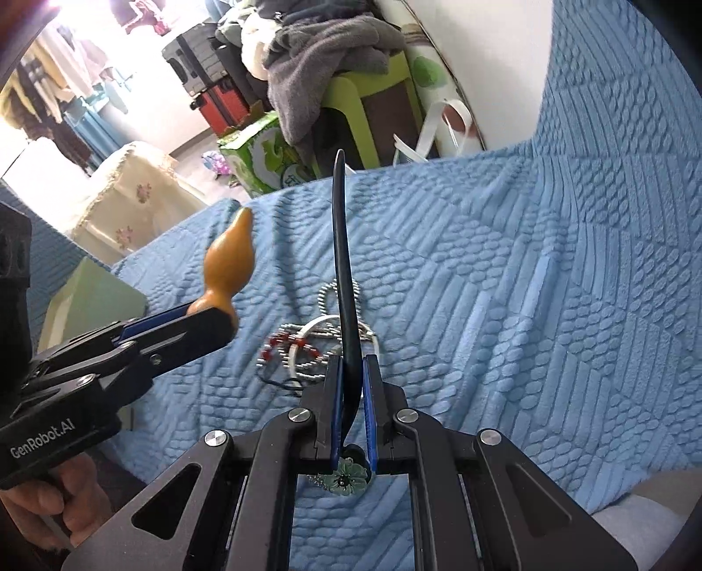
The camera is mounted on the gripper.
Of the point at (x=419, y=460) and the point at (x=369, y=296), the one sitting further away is the point at (x=369, y=296).
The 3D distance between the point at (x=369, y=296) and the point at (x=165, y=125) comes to 240.8 centimetres.
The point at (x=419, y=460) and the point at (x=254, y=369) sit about 16.2 centimetres from each other.
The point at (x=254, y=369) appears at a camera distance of 19.3 centimetres.
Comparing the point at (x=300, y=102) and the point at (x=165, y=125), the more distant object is the point at (x=165, y=125).
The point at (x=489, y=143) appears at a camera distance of 45.2 centimetres.
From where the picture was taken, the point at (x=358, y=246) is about 22.3 centimetres away.
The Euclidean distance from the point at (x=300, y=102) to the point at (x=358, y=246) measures 39.6 centimetres.
